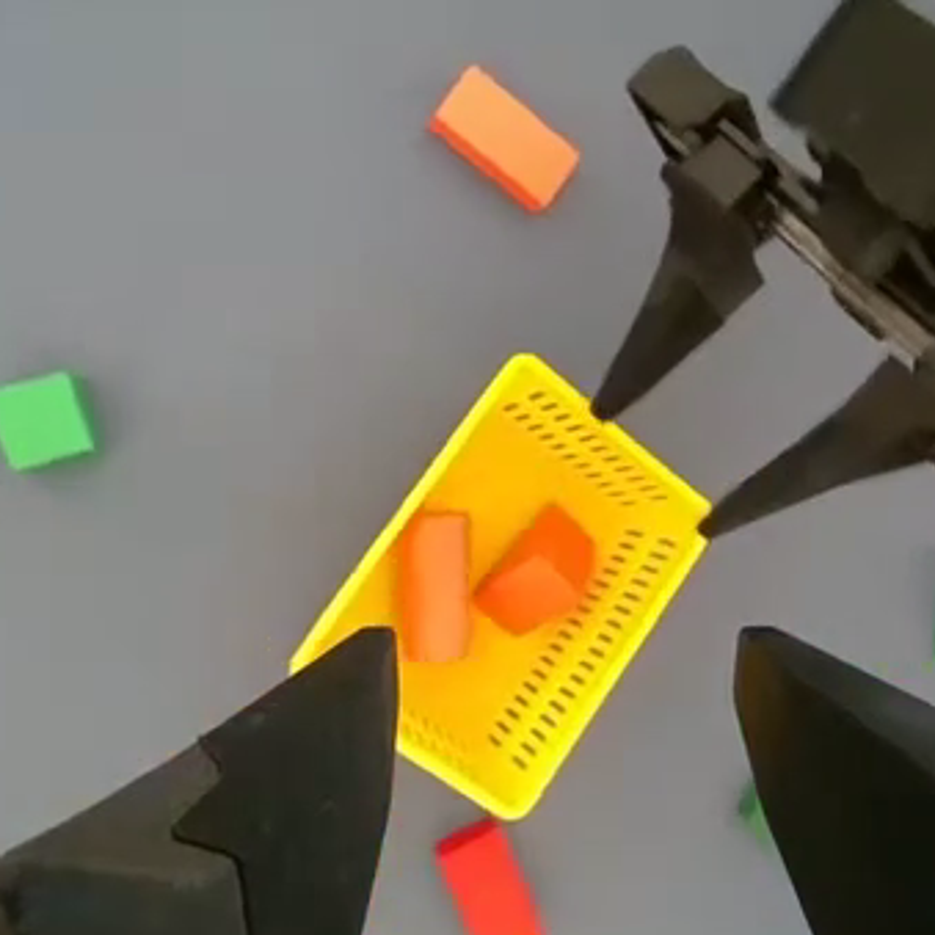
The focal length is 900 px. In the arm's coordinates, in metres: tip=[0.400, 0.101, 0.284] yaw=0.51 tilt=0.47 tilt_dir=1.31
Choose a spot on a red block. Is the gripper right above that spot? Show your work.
Red block: at (475, 856)
Spot straight below the gripper: (301, 539)
Offset right in the picture ≈ 0.075 m
Offset up in the picture ≈ -0.145 m
Picture right, in the arm's axes = (cos(yaw), sin(yaw)) = (cos(0.51), sin(0.51)) = (0.873, 0.488)
Picture up, in the arm's axes = (-sin(yaw), cos(yaw)) = (-0.488, 0.873)
Move = offset right · picture right + offset up · picture up = 0.075 · (0.873, 0.488) + (-0.145) · (-0.488, 0.873) = (0.136, -0.090) m
Goal = tip + move = (0.400, 0.101) + (0.136, -0.090) = (0.536, 0.011) m
Distance to move = √(0.136² + (-0.090)²) = 0.163 m
Lined up (within 0.02 m)? 0.163 ≥ 0.02, so no
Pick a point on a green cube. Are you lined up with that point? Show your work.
Green cube: at (39, 417)
Spot straight below the gripper: (301, 539)
Offset right in the picture ≈ -0.098 m
Offset up in the picture ≈ 0.049 m
Picture right, in the arm's axes = (cos(yaw), sin(yaw)) = (cos(0.51), sin(0.51)) = (0.873, 0.488)
Picture up, in the arm's axes = (-sin(yaw), cos(yaw)) = (-0.488, 0.873)
Move = offset right · picture right + offset up · picture up = -0.098 · (0.873, 0.488) + 0.049 · (-0.488, 0.873) = (-0.109, -0.005) m
Goal = tip + move = (0.400, 0.101) + (-0.109, -0.005) = (0.291, 0.096) m
Distance to move = √((-0.109)² + (-0.005)²) = 0.109 m
Lined up (within 0.02 m)? 0.109 ≥ 0.02, so no
